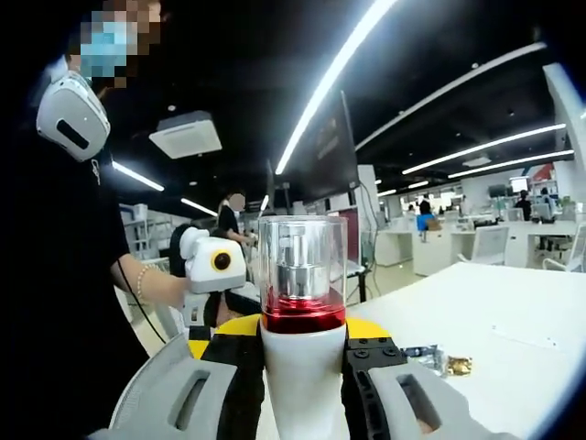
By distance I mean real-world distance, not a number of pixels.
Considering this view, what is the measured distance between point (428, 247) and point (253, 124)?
3.370 m

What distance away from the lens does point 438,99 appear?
197.8cm

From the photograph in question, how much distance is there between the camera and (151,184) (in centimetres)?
373.3

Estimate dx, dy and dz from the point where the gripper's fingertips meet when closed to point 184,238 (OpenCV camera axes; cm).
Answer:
(-16.2, -4.3, 8.1)

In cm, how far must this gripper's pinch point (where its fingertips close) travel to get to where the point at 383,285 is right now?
293.0

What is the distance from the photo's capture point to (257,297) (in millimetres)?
242

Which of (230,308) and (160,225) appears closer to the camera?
(230,308)

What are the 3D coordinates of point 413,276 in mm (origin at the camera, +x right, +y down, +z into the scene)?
(1795, 788, 2772)

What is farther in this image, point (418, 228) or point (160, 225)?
point (160, 225)

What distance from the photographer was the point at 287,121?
2.847 m

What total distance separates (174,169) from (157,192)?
1.761m

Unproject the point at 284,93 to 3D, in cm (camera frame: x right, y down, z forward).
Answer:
(-27.6, -182.7, 213.0)

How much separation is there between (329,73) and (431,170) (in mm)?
5119

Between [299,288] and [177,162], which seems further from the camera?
[177,162]

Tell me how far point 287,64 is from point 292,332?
2466mm

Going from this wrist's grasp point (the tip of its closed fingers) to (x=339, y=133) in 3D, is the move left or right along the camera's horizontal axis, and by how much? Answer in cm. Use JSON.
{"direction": "right", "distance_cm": 11.1}

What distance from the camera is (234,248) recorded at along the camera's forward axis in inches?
8.88

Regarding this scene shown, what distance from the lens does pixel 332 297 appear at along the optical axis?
3.11 inches

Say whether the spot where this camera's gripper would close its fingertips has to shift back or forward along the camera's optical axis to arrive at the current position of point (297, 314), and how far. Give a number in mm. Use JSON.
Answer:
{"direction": "back", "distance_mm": 53}

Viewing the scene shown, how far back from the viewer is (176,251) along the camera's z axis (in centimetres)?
22.6

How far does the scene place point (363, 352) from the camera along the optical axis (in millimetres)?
69

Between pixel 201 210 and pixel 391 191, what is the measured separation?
5.951 metres

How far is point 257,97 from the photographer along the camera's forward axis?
83.67 inches

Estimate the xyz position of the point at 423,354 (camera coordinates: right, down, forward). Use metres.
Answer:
(0.271, 0.286, 0.309)

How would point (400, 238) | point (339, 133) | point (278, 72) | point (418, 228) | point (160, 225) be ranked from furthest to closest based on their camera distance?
point (160, 225) > point (400, 238) > point (418, 228) > point (278, 72) > point (339, 133)

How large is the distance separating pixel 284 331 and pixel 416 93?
3.365m

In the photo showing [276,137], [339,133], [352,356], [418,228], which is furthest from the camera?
[276,137]
